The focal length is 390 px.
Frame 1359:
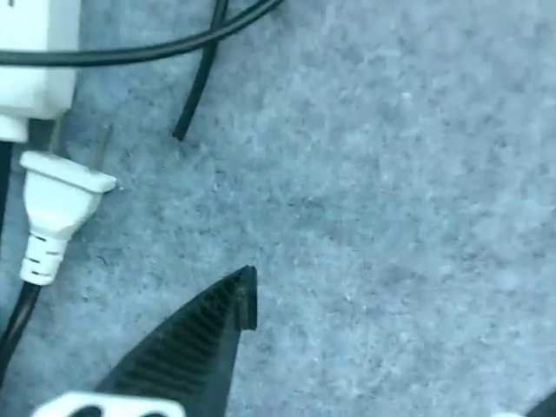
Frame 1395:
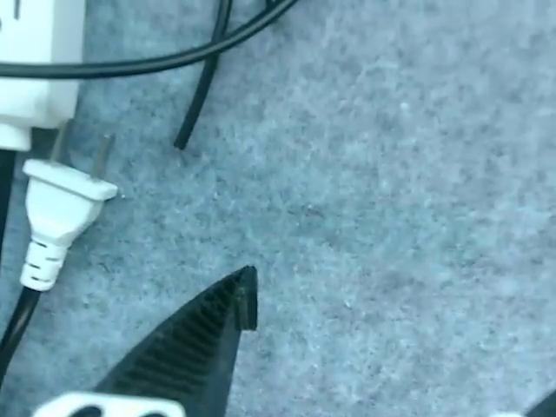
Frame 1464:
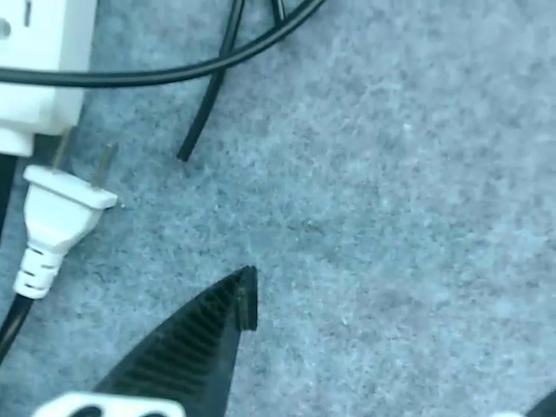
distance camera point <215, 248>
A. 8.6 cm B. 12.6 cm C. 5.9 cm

B

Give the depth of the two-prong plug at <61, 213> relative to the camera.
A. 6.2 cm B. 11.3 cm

B

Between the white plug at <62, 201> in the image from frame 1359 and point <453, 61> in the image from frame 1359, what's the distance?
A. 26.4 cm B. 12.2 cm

B

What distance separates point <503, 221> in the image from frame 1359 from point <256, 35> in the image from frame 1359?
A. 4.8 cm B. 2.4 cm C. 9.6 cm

C

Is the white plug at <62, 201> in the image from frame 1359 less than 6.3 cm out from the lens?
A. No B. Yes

A

